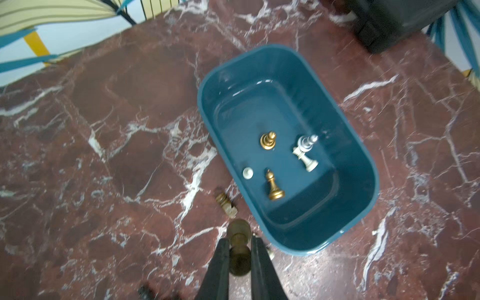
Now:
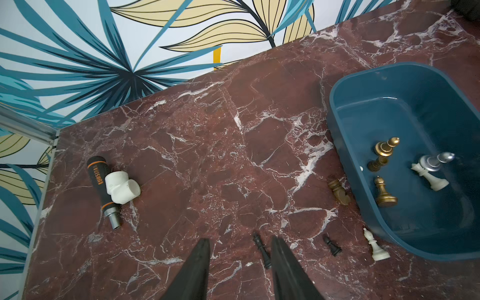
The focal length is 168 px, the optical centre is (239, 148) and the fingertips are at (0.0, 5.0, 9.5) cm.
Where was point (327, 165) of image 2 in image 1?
[213, 175]
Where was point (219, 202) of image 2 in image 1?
[87, 266]
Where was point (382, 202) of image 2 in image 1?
[273, 199]
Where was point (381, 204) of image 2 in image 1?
[272, 201]
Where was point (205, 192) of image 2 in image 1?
[64, 259]
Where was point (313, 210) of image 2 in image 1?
[205, 233]
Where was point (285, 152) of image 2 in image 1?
[165, 173]
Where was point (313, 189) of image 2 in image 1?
[202, 208]
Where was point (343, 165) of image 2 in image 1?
[229, 171]
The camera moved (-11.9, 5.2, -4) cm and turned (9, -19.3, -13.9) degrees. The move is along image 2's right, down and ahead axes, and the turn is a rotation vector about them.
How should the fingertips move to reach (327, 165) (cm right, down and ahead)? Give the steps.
In image 1: (213, 175)
Lens distortion: small
Without the rotation = (213, 175) rotated by (-9, 19.3, 13.9) degrees = (260, 203)
Parallax in x = 260 - 327 = -67 px
Pixels from centre = 260 - 239 = 21 px
Depth = (focal length * move right - pixels from centre * move ahead) / parallax = (168 * (-11.9) - 21 * (-4)) / (-67) = (-1999.2 - (-84)) / (-67) = -1915.2 / (-67) = 28.6 cm
Right of the camera ~ 14.9 cm
Down from the camera ~ 2.6 cm
Offset = (right, down, depth) - fingertips = (14.9, 2.6, 28.6) - (0.0, 5.0, 9.5) = (14.9, -2.4, 19.1) cm
Between the fingers? no
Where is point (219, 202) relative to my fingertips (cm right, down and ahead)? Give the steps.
In image 1: (87, 266)
Lens distortion: small
Without the rotation = (87, 266) rotated by (-9, 19.3, 13.9) degrees = (138, 246)
Parallax in x = 138 - 219 = -81 px
Pixels from centre = 138 - 239 = -101 px
Depth = (focal length * move right - pixels from centre * move ahead) / parallax = (168 * (-11.9) - (-101) * (-4)) / (-81) = (-1999.2 - 404) / (-81) = -2403.2 / (-81) = 29.7 cm
Right of the camera ~ -3.6 cm
Down from the camera ~ 8.9 cm
Offset = (right, down, depth) - fingertips = (-3.6, 8.9, 29.7) - (0.0, 5.0, 9.5) = (-3.6, 3.9, 20.2) cm
Between the fingers? no
